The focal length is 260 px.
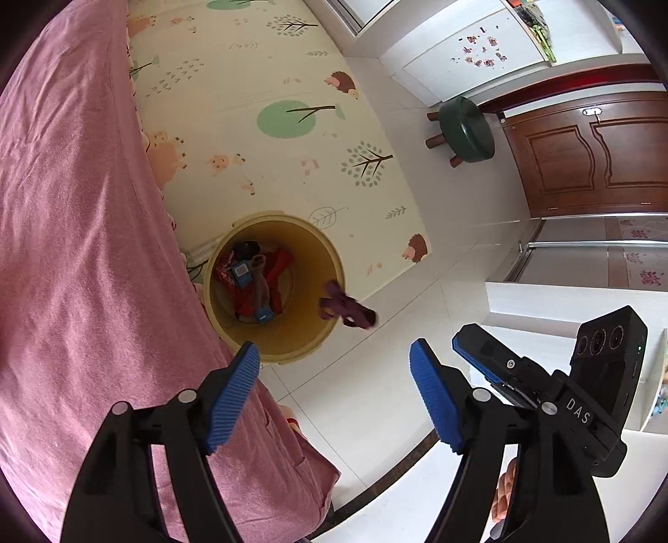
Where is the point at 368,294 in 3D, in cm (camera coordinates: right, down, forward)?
(11.3, 5.2, 89.0)

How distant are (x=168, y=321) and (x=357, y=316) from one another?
8.61 inches

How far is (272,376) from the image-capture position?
2.454ft

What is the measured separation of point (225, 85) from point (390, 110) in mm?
699

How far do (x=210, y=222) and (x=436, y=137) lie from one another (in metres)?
1.05

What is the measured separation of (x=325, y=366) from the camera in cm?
83.8

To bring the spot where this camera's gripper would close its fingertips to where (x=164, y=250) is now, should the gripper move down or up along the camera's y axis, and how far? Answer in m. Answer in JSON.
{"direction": "up", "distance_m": 0.069}

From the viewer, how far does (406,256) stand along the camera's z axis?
3.186ft

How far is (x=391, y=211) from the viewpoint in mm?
929

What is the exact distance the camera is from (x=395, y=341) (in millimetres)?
985

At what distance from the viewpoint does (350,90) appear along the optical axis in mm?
830

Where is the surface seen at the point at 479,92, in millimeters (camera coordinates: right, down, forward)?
(717, -928, 867)

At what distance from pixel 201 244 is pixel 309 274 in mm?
307

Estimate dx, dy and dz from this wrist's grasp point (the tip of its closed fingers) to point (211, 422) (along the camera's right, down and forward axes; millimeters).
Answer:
(-40, 11, -64)

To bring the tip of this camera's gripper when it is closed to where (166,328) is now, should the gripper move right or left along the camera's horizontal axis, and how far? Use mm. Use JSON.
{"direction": "left", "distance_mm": 142}

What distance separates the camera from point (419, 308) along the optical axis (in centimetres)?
104.6

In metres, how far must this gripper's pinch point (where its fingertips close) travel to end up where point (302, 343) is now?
0.40

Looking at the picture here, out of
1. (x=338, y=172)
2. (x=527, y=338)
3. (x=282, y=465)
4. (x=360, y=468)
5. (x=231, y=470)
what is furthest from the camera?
(x=527, y=338)

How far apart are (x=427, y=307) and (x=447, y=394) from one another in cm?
105.9

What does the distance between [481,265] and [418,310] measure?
578 millimetres

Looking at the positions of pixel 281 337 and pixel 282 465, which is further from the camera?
pixel 281 337

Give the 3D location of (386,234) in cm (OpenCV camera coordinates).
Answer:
(18.6, -16.2, 91.9)

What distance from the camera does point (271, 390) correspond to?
0.74m

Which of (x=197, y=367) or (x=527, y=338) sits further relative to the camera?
(x=527, y=338)

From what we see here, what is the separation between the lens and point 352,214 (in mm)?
847

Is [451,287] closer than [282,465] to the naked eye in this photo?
No

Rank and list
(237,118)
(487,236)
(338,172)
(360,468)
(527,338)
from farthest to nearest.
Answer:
(487,236), (527,338), (360,468), (338,172), (237,118)
